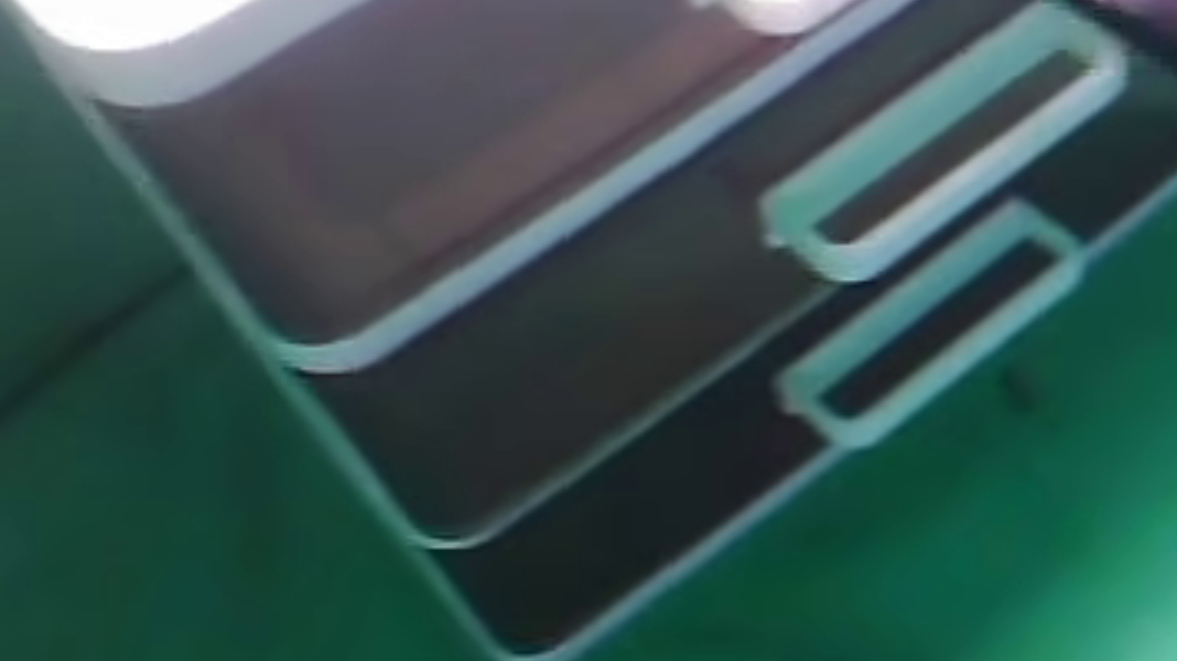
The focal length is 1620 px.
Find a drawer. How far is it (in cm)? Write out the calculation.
Pixel: (867, 355)
Opposite edges: (805, 315), (884, 434)
Span in pixels = sqrt((884 - 805)^2 + (434 - 315)^2) = 143 px
Actual span: about 4.4 cm
Distance = focal length * actual span / span in pixels = 1620 * 4.4 / 143 = 49.8 cm
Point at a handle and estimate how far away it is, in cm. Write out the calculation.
Pixel: (1016, 229)
Opposite edges: (811, 422), (1063, 228)
Span in pixels = sqrt((1063 - 811)^2 + (422 - 228)^2) = 318 px
Actual span: about 10.5 cm
Distance = focal length * actual span / span in pixels = 1620 * 10.5 / 318 = 53.5 cm
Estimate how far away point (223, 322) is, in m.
0.636
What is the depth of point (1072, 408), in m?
0.564
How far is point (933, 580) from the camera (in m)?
0.537
